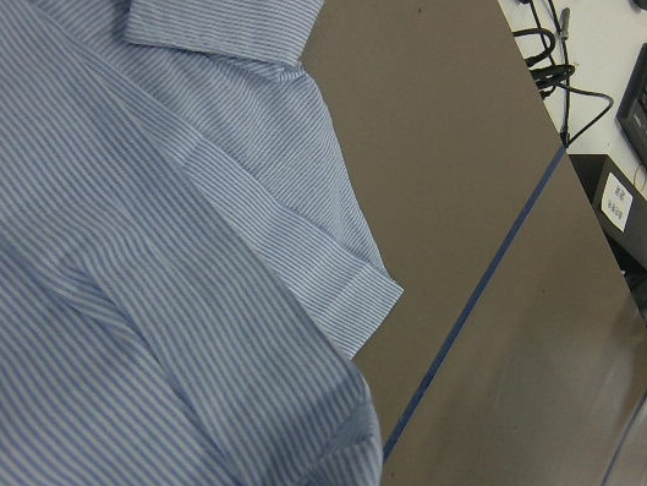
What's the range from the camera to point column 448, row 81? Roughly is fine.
Looks like 44 cm.
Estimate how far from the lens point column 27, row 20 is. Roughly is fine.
24 cm or so.
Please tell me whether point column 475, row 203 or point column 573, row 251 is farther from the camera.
Probably point column 573, row 251.
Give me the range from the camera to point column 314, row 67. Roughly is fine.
Estimated at 35 cm.
